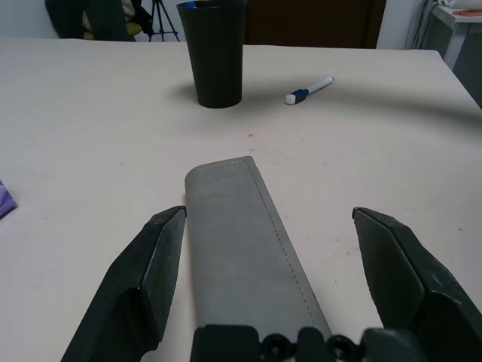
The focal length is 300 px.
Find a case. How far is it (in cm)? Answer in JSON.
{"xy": [241, 240], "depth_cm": 16.7}
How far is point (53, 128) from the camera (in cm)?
35.8
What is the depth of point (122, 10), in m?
1.440
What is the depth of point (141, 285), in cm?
7.6
